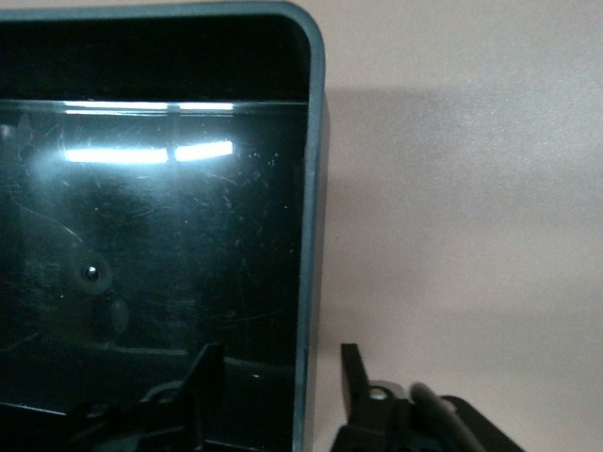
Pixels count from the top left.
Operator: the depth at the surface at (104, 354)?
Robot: 246 millimetres
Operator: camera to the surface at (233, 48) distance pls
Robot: 123 millimetres
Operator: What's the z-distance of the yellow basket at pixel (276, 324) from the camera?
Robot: No yellow basket in view, so I can't say.
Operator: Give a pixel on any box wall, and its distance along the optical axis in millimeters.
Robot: (308, 283), 112 millimetres
